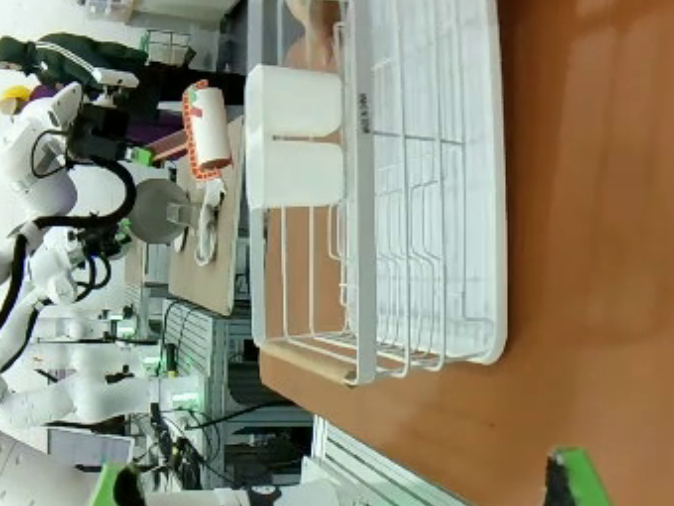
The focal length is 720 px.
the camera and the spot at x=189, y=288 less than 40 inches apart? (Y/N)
N
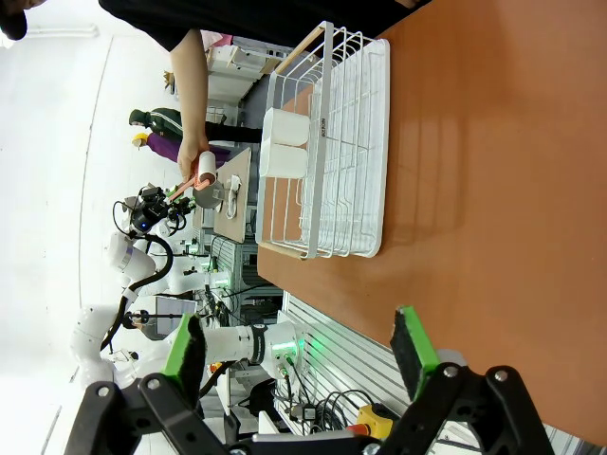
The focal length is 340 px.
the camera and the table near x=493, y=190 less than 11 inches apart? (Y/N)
N
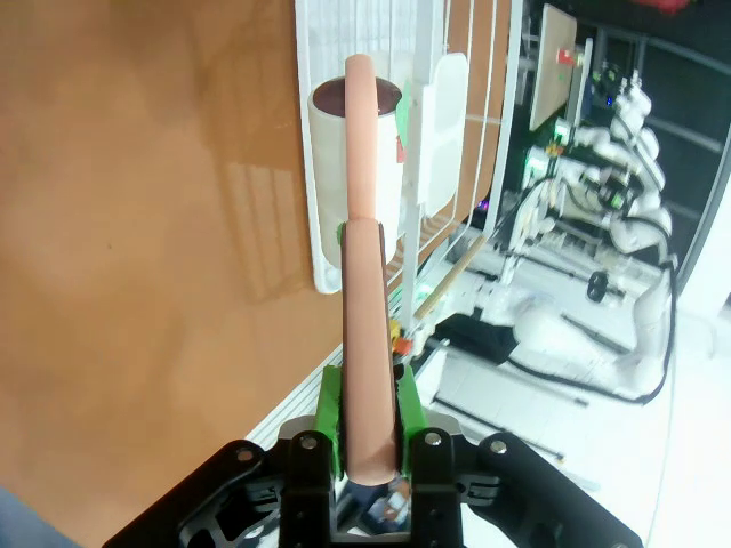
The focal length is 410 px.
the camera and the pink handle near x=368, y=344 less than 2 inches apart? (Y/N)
N
